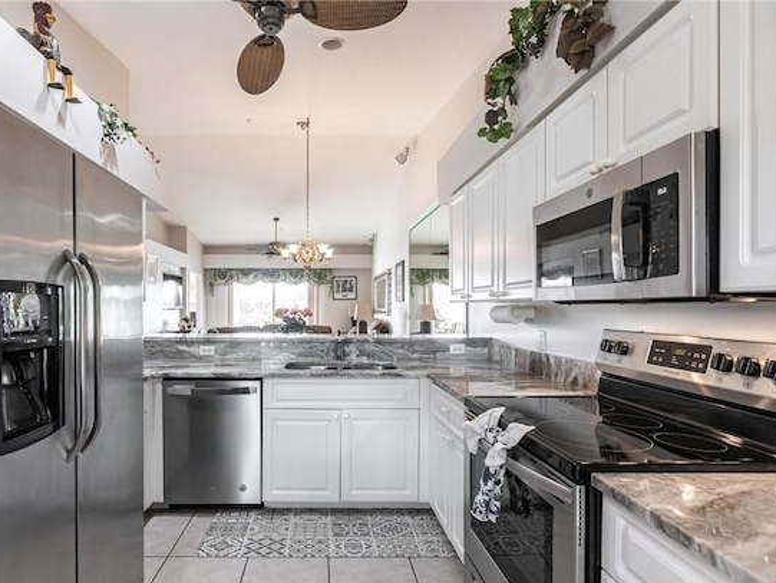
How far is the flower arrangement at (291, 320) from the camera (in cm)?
395.7
